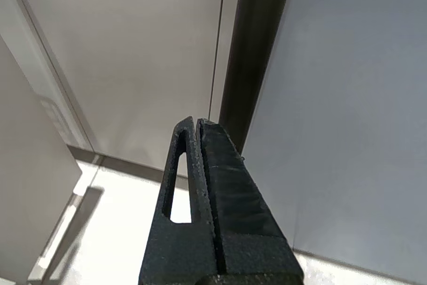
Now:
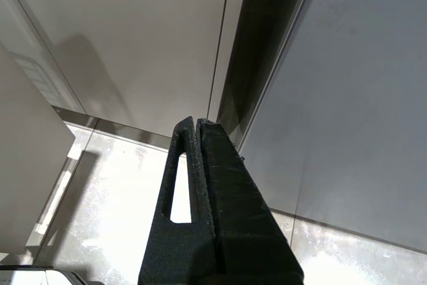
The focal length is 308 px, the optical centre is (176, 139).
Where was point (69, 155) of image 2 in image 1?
[75, 190]
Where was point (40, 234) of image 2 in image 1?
[42, 268]
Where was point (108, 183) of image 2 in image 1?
[111, 217]
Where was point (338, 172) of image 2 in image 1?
[325, 197]
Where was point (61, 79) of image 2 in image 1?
[73, 116]
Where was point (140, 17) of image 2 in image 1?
[146, 60]
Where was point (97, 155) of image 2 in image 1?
[102, 191]
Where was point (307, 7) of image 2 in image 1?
[278, 47]
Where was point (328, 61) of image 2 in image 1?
[300, 90]
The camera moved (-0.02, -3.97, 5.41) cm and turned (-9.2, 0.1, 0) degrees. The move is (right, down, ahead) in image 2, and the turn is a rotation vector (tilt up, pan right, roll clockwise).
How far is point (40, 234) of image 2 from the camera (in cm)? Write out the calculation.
Same point in image 1: (42, 268)
Lens distortion: small
Without the rotation = (42, 268) rotated by (9.2, -0.1, 0) degrees = (48, 213)
Disparity in y = 213 − 234 = -21 px
Pixels from centre = 213 − 139 = 74 px
Depth = (focal length × move down − pixels from centre × move ahead) ÷ disparity = (308 × (-3.97) − 74 × 5.41) ÷ (-21) = (-1222.76 − 400.34) ÷ (-21) = -1623.1 ÷ (-21) = 77.3 cm
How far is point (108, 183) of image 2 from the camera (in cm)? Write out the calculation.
Same point in image 1: (111, 217)
Lens distortion: small
Without the rotation = (111, 217) rotated by (9.2, -0.1, 0) degrees = (112, 166)
Disparity in y = 166 − 183 = -17 px
Pixels from centre = 166 − 139 = 27 px
Depth = (focal length × move down − pixels from centre × move ahead) ÷ disparity = (308 × (-3.97) − 27 × 5.41) ÷ (-17) = (-1222.76 − 146.07) ÷ (-17) = -1368.83 ÷ (-17) = 80.5 cm
